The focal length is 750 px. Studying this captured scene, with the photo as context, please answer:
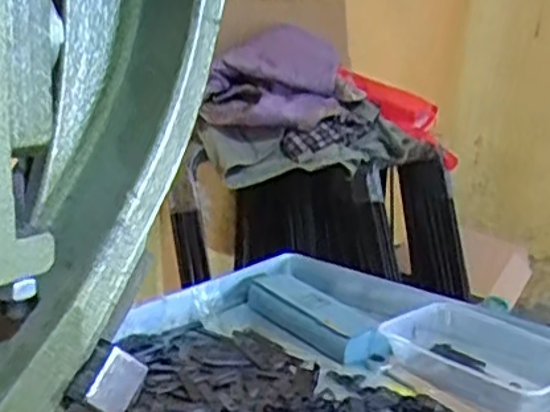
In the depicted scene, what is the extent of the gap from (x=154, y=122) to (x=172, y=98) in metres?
0.010

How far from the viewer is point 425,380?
2.079ft

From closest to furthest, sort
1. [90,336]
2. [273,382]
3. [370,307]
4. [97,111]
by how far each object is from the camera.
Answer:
[90,336]
[97,111]
[273,382]
[370,307]

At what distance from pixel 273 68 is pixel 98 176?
132.7cm

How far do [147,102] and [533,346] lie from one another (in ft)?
1.743

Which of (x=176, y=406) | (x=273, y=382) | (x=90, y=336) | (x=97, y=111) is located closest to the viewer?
(x=90, y=336)

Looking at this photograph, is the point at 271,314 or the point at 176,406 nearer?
the point at 176,406

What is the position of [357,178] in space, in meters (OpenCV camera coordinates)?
(0.181, -0.059, 1.631)

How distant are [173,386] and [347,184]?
107.1cm

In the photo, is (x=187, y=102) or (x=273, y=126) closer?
(x=187, y=102)

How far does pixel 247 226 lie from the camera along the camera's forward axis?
179.6 cm

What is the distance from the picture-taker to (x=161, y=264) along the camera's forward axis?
1.639 metres

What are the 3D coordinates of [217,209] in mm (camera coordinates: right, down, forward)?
(-136, 8, 1762)

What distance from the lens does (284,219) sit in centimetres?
166.0

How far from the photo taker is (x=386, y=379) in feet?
2.145

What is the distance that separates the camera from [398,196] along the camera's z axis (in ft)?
6.198

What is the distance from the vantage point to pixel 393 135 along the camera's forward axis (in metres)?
1.635

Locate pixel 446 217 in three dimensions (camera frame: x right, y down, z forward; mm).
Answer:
(407, 27, 1775)

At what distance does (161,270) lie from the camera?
1.632m

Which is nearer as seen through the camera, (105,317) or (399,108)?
(105,317)

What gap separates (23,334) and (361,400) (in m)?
0.415

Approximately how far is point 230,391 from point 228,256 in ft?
4.310

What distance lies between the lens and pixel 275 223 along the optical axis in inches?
66.51
